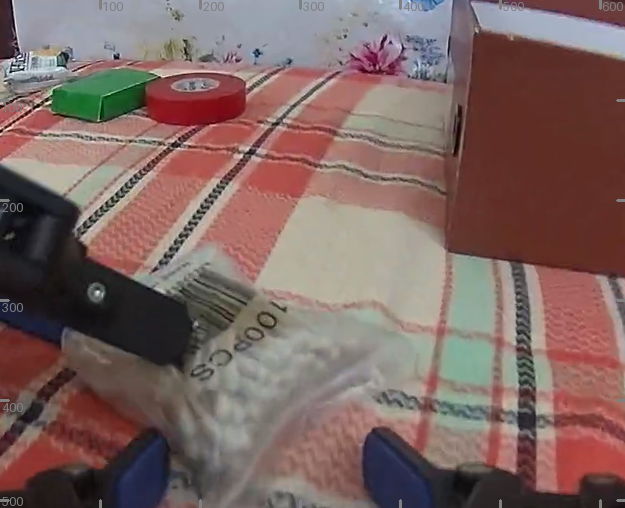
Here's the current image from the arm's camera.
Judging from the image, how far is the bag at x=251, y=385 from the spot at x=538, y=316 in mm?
129
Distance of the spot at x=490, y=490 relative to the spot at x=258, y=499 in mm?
74
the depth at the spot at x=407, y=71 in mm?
502
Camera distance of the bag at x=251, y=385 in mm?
143
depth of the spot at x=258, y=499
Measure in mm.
140
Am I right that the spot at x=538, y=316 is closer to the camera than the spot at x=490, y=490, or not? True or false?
False
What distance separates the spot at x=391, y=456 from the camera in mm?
116
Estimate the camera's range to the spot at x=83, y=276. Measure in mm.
119
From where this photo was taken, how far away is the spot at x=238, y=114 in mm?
384
